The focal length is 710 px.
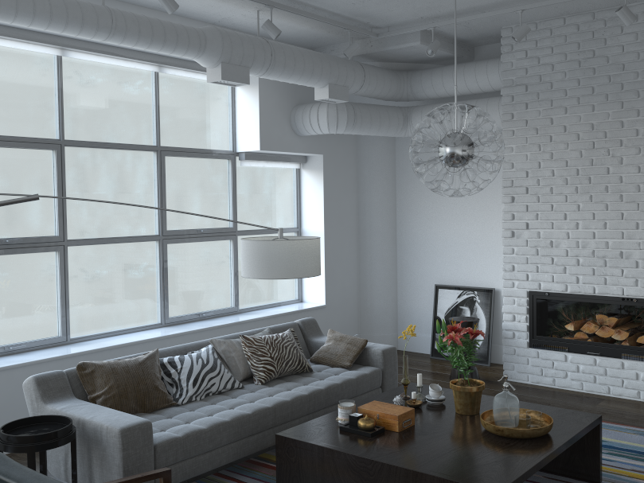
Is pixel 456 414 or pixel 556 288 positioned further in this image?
pixel 556 288

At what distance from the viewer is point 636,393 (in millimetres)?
5749

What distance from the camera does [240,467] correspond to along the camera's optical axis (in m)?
4.44

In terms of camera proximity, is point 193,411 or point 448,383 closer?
point 193,411

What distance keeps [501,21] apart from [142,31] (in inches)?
125

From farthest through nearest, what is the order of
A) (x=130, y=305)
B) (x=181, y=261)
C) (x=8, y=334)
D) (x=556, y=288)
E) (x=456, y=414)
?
(x=181, y=261) > (x=130, y=305) > (x=8, y=334) > (x=556, y=288) > (x=456, y=414)

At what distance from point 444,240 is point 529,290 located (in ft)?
4.53

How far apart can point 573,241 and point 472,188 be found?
7.51 feet

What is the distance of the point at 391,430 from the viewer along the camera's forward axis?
3.86m

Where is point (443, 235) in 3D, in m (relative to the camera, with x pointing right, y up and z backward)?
(1.30, 0.06, -7.49)

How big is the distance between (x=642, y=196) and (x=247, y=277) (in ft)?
11.8

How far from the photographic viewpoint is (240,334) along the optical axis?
17.6ft

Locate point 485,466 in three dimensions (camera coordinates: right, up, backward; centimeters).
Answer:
(77, -106, -332)

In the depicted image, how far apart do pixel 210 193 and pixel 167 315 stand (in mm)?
21182

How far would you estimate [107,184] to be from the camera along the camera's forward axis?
2313 centimetres

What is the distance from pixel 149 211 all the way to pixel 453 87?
19.2 meters

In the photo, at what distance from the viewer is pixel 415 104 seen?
7.62 metres

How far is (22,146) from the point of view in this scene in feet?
17.0

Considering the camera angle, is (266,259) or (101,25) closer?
(266,259)

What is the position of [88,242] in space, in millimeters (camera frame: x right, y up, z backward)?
(-1845, -6, -5615)

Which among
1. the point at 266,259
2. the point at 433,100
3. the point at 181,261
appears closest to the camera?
the point at 266,259

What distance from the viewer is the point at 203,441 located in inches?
157

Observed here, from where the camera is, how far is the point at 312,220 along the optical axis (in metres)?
7.47
